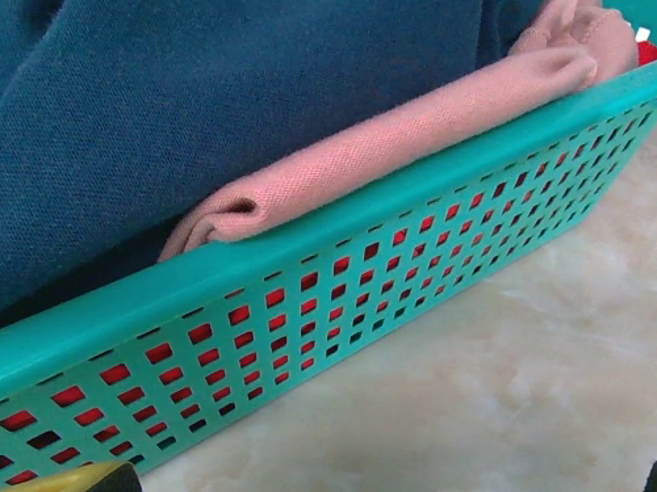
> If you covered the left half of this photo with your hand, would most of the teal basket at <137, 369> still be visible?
No
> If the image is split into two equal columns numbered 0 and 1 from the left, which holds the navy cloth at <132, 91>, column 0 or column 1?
Column 0
